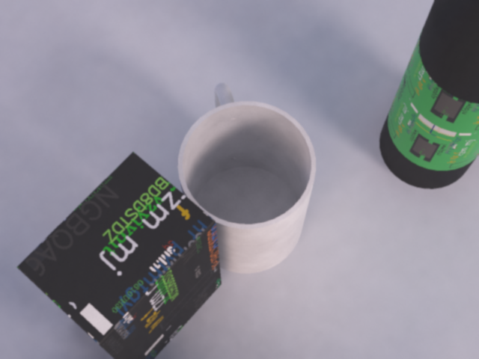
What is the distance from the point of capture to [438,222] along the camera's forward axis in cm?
60.4

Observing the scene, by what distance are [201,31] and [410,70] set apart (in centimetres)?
21.9

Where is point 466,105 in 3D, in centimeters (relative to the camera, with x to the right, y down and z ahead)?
(14.1, -4.6, 47.9)

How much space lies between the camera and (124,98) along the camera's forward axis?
0.643 meters

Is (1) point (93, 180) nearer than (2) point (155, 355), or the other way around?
(2) point (155, 355)

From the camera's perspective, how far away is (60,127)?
634 mm

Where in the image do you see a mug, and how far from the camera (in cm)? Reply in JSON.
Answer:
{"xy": [249, 179], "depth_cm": 61.3}

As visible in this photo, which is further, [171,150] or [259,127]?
[171,150]

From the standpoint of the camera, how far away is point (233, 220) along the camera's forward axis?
60.1 centimetres

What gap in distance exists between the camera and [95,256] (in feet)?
1.419

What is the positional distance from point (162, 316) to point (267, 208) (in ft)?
0.482

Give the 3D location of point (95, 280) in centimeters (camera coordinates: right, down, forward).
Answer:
(-8.0, 5.6, 42.8)

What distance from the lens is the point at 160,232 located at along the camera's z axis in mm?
438

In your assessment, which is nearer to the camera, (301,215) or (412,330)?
(301,215)

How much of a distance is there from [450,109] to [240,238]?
0.517 ft

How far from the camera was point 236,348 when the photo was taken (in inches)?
22.40

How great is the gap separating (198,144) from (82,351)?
0.583 feet

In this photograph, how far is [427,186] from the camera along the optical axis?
23.97 inches
